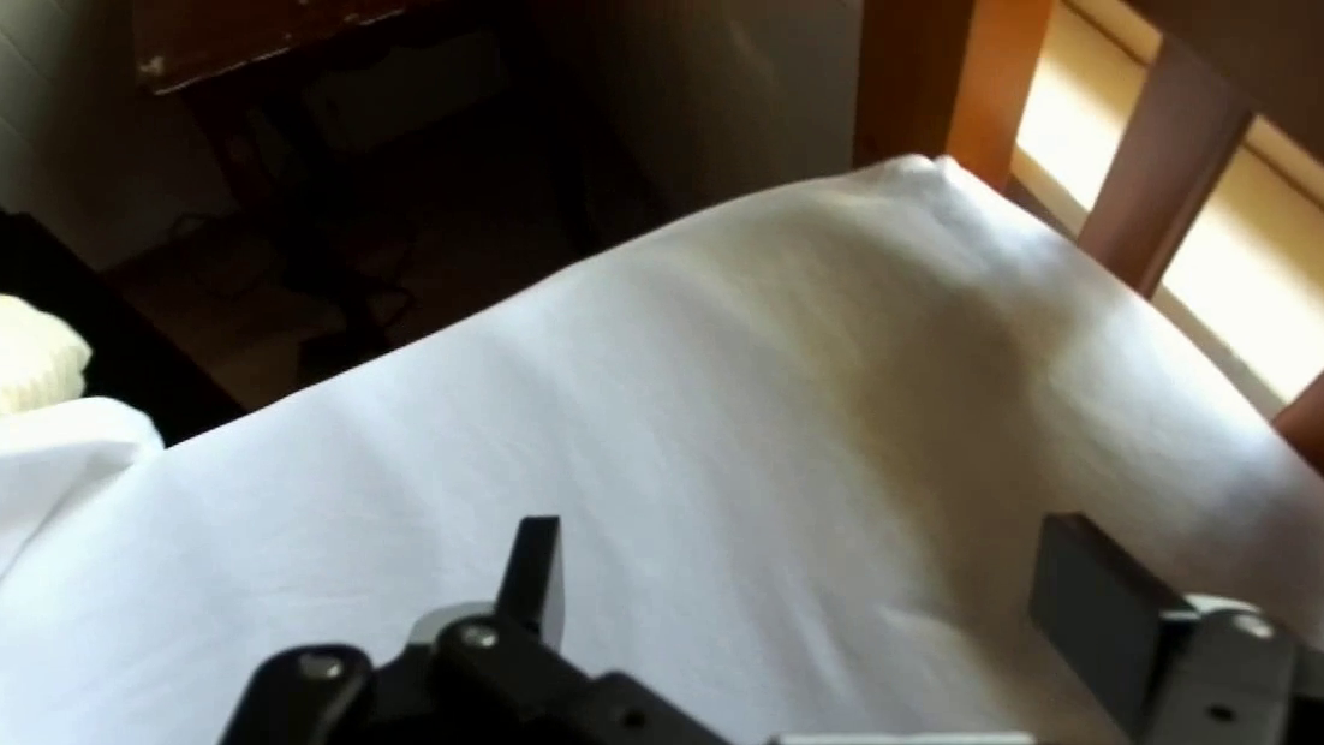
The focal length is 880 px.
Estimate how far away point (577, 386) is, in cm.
28.4
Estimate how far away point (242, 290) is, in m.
1.40
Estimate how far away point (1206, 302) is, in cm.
36.5
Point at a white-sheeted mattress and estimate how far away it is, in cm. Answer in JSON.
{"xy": [646, 481], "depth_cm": 26.4}
